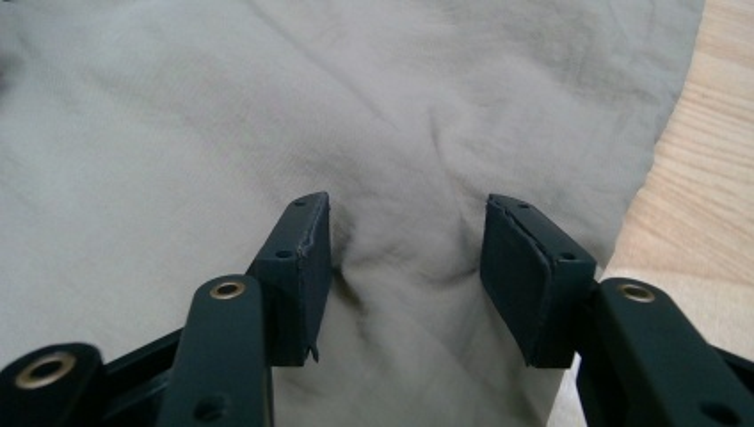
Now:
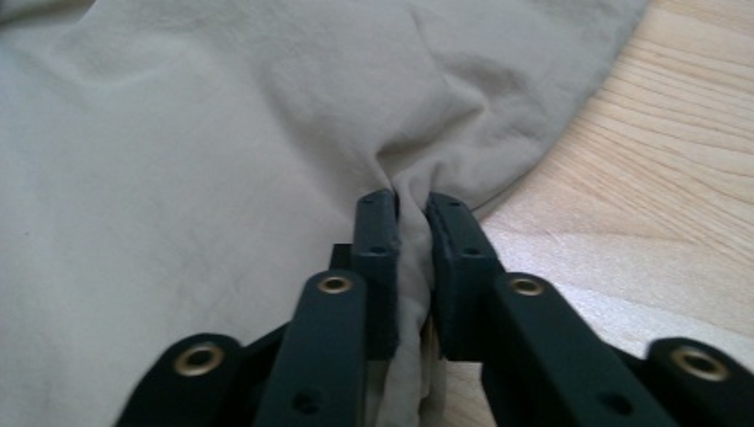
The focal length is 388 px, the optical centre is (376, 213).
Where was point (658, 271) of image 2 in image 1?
[721, 313]
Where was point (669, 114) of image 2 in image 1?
[719, 154]
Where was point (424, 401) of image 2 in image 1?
moved
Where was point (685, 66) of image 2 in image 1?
[731, 109]
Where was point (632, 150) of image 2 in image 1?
[684, 187]
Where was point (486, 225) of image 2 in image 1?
hidden
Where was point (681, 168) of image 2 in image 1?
[736, 208]
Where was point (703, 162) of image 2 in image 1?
out of view
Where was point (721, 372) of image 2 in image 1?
on the gripper
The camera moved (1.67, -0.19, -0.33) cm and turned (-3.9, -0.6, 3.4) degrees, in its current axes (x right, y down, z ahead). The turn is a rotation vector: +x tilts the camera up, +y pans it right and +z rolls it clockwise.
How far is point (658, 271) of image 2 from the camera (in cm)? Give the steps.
In image 1: (721, 313)
Lens distortion: small
Without the rotation = (721, 313) rotated by (3.9, 0.6, -3.4) degrees = (728, 266)
Disparity in x = 728 − 658 = 70 px
Pixels from centre = 728 − 376 = 352 px
Depth = (focal length × move right − pixels from centre × move ahead) / disparity = (388 × 1.67 − 352 × (-0.33)) / 70 = (647.96 − (-116.16)) / 70 = 764.12 / 70 = 10.9 cm
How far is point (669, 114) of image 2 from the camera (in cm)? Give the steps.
In image 1: (719, 154)
Lens distortion: small
Without the rotation = (719, 154) rotated by (3.9, 0.6, -3.4) degrees = (726, 105)
Disparity in x = 726 − 669 = 57 px
Pixels from centre = 726 − 376 = 350 px
Depth = (focal length × move right − pixels from centre × move ahead) / disparity = (388 × 1.67 − 350 × (-0.33)) / 57 = (647.96 − (-115.5)) / 57 = 763.46 / 57 = 13.4 cm
